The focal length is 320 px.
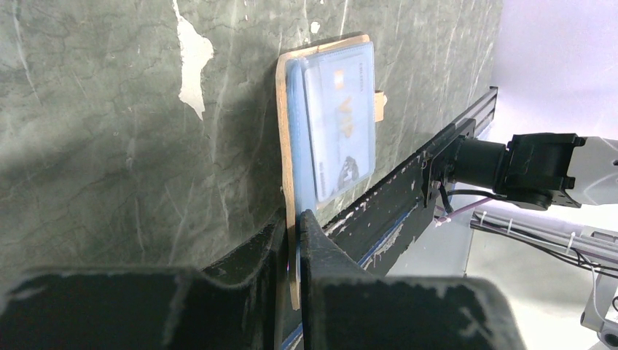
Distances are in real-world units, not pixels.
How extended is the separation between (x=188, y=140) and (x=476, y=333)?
0.422 feet

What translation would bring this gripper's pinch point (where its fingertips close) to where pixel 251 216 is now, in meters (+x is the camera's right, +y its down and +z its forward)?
(-0.026, 0.004, 0.025)

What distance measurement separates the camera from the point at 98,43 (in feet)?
0.336

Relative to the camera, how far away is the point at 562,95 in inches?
22.63

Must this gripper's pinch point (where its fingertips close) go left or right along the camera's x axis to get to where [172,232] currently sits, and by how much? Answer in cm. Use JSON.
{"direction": "left", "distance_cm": 5.4}

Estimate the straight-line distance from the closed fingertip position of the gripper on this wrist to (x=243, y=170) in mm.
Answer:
37

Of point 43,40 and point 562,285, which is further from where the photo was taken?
point 562,285

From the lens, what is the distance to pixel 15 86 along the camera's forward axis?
0.089 metres

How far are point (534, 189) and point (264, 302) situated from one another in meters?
0.392

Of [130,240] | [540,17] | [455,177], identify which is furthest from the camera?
[540,17]

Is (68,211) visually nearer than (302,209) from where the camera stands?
Yes

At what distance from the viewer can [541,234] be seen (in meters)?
0.655

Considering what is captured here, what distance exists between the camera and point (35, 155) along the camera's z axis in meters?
0.096

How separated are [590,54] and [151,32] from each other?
69.4 centimetres

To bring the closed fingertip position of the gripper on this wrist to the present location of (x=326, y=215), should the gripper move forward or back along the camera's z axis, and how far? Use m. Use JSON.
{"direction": "forward", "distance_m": 0.085}

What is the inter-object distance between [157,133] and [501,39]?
682 mm

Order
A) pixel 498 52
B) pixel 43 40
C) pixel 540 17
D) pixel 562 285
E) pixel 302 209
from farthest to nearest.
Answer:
pixel 562 285 > pixel 498 52 > pixel 540 17 > pixel 302 209 > pixel 43 40

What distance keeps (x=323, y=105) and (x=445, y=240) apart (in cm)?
47.0

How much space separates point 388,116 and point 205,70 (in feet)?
0.608

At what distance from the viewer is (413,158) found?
34.9cm

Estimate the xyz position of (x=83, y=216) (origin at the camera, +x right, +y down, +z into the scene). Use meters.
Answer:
(-0.079, 0.014, 0.110)

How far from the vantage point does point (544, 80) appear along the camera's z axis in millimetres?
582

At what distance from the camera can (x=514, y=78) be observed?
24.08 inches

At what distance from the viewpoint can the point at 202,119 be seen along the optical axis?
0.453ft

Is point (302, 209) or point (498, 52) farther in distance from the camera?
point (498, 52)

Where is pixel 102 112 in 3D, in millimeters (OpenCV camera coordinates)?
(-71, -22, 108)

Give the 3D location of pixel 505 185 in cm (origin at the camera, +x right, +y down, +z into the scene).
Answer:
(24.0, 1.0, 38.0)
